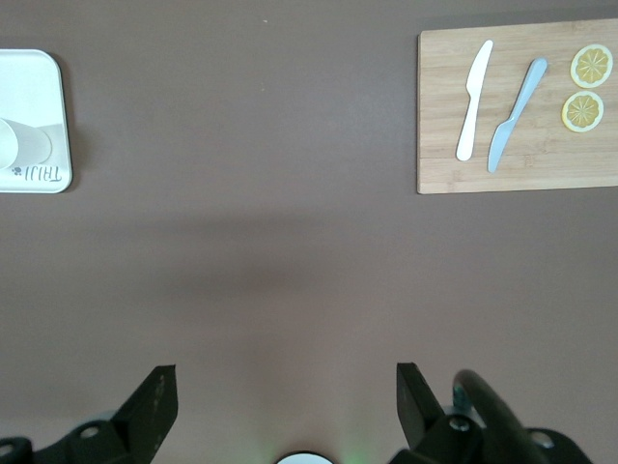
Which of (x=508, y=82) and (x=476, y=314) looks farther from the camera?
(x=476, y=314)

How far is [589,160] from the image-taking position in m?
0.571

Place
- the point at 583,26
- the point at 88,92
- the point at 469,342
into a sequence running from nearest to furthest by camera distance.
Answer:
the point at 583,26 → the point at 88,92 → the point at 469,342

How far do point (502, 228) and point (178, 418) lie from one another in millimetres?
670

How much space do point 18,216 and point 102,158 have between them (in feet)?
0.610

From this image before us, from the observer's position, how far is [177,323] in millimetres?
660

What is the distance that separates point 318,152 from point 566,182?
1.284 feet

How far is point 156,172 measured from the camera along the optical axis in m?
0.611

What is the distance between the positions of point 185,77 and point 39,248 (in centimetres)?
39.2

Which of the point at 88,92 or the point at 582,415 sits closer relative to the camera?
the point at 88,92

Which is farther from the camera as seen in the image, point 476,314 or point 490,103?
point 476,314

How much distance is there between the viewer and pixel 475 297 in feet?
2.066

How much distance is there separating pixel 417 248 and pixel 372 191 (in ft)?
0.399

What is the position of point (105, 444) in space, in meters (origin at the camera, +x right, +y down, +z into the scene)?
(-0.055, 0.056, 0.098)

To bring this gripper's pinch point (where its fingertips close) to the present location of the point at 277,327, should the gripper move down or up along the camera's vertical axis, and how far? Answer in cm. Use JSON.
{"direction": "down", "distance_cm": 10.4}

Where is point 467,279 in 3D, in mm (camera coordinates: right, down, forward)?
(263, 78, 625)

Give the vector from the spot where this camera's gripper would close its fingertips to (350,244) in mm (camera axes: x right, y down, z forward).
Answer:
(75, -42, 457)

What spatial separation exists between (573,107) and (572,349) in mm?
402

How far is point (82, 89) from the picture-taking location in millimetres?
590

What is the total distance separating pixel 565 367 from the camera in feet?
2.122

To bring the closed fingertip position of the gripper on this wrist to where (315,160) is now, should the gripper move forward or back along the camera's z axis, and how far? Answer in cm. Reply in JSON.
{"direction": "forward", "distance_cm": 43.4}

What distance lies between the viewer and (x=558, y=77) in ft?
1.797

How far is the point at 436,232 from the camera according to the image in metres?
0.612

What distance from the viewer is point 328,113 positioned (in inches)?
22.97

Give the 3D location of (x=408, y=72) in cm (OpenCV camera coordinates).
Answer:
(14.9, -24.5, 56.7)

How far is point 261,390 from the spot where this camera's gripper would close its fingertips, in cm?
56.7

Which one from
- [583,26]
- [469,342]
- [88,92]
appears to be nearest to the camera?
[583,26]
